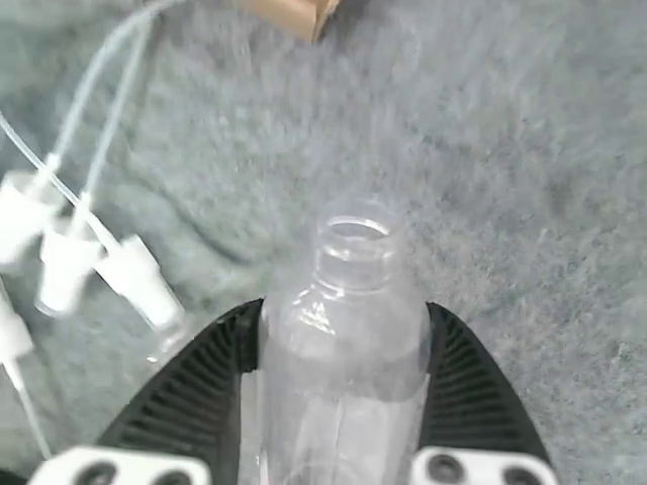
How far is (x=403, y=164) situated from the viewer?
0.717 feet

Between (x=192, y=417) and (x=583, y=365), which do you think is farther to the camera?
(x=583, y=365)

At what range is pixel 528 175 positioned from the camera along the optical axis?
8.79 inches

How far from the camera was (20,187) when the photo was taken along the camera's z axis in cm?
21.0

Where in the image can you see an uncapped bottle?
(344, 345)

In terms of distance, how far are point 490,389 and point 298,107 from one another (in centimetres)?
15.4

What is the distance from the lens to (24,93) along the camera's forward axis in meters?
0.203

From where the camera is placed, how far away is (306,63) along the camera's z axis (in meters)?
0.205

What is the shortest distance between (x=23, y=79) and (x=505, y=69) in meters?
0.217

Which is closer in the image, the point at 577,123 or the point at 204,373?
the point at 204,373

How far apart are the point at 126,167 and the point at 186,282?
61 millimetres

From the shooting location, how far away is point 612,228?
233 mm

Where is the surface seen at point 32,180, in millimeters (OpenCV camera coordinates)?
(-139, -29, 211)

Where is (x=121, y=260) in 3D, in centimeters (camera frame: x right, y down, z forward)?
(-9.6, 0.8, 20.7)

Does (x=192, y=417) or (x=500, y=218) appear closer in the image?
(x=192, y=417)

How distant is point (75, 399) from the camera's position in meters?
0.238

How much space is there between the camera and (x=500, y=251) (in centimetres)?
23.2

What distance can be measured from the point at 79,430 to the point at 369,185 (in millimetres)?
200
